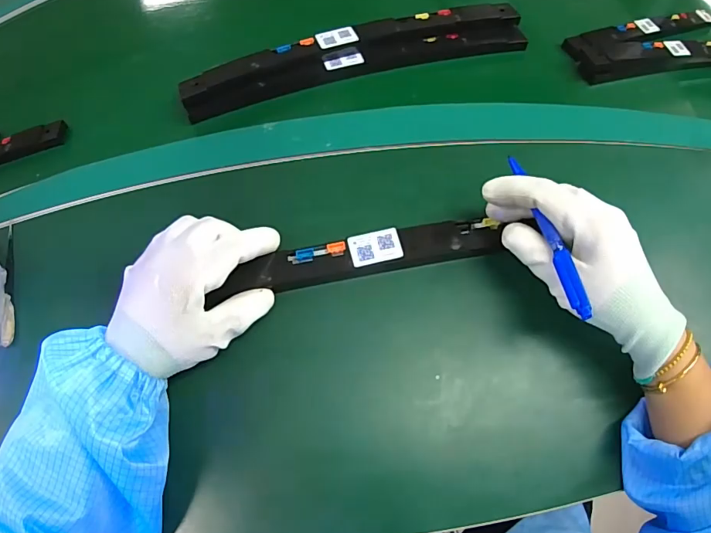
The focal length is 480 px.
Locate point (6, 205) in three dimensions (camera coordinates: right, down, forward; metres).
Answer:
(-0.354, -0.077, 0.385)

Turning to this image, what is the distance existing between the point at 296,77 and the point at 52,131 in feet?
0.867

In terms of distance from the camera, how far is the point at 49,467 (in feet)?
0.801

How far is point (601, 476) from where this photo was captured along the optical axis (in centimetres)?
28.9

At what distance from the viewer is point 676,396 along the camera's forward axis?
25.3cm

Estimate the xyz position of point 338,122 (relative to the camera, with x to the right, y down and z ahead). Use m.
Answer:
(-0.014, -0.122, 0.388)

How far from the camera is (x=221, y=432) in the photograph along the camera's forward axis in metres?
0.306

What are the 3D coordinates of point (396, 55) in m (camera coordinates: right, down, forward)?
(0.038, -0.203, 0.420)

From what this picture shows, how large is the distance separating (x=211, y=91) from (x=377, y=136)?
0.511 feet

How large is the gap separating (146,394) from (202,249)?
9.9 cm

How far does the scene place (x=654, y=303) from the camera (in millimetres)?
264

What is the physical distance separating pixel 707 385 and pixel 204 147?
17.23 inches

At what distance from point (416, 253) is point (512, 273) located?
0.251ft

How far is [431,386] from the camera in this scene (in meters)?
0.314

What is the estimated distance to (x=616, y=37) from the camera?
0.443 meters

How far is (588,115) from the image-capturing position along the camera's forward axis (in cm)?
39.6

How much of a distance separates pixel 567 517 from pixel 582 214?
416 millimetres

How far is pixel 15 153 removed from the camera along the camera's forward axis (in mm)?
408
